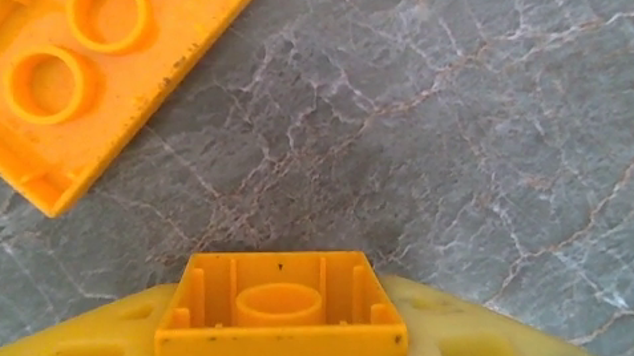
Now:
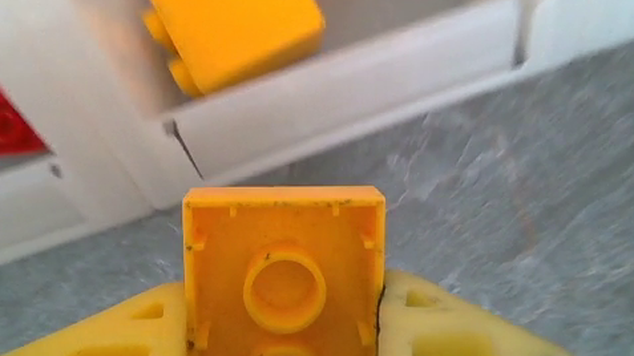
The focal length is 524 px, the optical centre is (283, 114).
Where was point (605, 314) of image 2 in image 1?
[534, 102]
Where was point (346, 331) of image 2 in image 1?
on the gripper
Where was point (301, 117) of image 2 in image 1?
out of view
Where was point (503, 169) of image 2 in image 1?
out of view
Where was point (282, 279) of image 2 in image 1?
moved
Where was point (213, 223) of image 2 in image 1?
moved
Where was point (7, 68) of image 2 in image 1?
out of view
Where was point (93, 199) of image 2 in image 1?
out of view
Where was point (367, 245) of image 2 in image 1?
moved
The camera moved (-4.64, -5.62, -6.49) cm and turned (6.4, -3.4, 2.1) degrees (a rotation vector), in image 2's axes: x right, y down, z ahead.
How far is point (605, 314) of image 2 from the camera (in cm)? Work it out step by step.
In image 1: (534, 102)
Lens distortion: small
Corrected for the turn = (534, 102) rotated by (-6.4, 3.4, -2.1) degrees = (575, 151)
Parallax in y = 151 - 314 = -163 px
Pixels from centre = 151 - 114 = 37 px
Depth = (focal length * move down - pixels from centre * move ahead) / parallax = (524 * (-5.62) - 37 * (-6.49)) / (-163) = (-2944.88 - (-240.13)) / (-163) = -2704.75 / (-163) = 16.6 cm
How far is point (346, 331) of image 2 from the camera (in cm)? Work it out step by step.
In image 1: it moves with the camera, so can't triangulate
Depth by eye ≈ 7.1 cm
